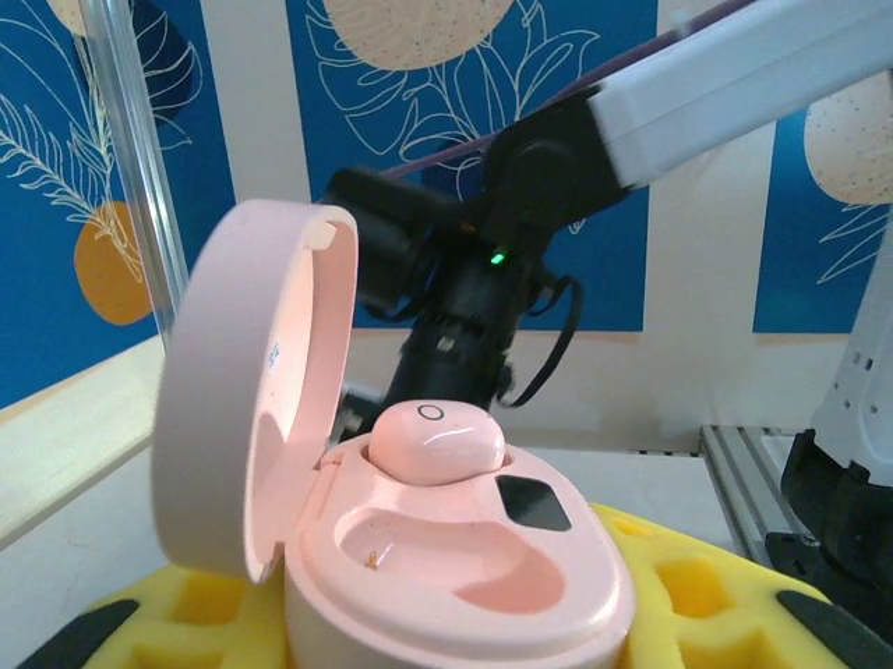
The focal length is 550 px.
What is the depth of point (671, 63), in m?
0.25
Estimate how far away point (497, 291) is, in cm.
28.5
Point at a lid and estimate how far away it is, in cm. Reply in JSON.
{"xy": [249, 390], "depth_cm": 5.1}
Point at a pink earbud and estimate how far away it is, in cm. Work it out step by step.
Location: (429, 442)
Opposite edges: (370, 443), (504, 443)
Size in pixels = 504 − 370 = 134 px
Real size ≈ 2.2 cm
Depth = focal length × real size ÷ size in pixels = 550 × 2.2 ÷ 134 = 9.0 cm
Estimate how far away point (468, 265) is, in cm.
29.0
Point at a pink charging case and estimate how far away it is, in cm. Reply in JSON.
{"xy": [489, 570], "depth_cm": 6.6}
